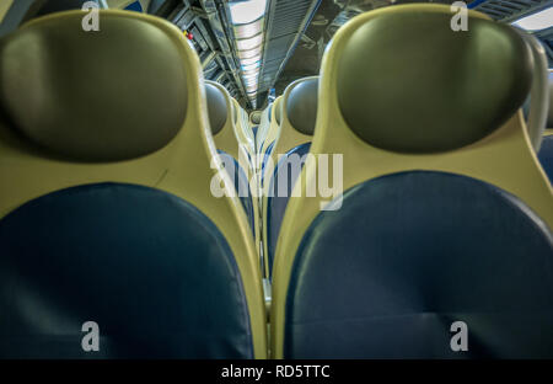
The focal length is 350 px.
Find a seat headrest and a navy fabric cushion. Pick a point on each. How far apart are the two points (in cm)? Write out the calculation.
Seat headrest: at (429, 79), depth ≈ 55.1 cm
Navy fabric cushion: at (279, 197), depth ≈ 110.6 cm
Offset in the image plane ≈ 30.0 cm
Depth offset = 110.6 − 55.1 = 55.5 cm
Straight-line distance = √(offset in the image plane² + depth offset²) = √(30.0² + 55.5²) = 63.1 cm
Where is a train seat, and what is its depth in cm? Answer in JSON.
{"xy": [290, 156], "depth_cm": 116.6}
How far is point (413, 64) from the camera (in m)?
0.55
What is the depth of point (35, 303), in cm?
55.1
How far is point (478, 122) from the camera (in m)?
0.57
